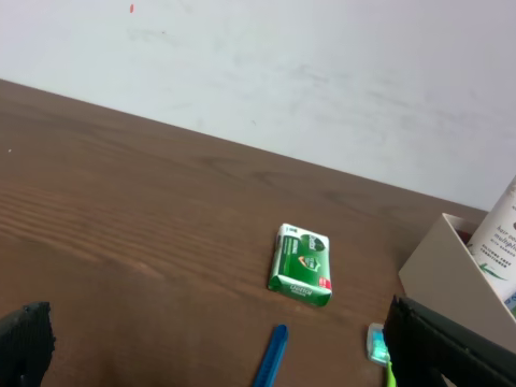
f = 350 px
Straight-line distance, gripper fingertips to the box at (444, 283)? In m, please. approx 0.322 m
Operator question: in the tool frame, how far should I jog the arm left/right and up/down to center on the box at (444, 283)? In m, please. Go 0.219 m right and 0.146 m down.
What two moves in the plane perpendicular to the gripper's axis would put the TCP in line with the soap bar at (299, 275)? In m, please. Go 0.083 m right and 0.143 m down.
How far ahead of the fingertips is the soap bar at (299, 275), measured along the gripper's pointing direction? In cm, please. Still 19.3 cm.
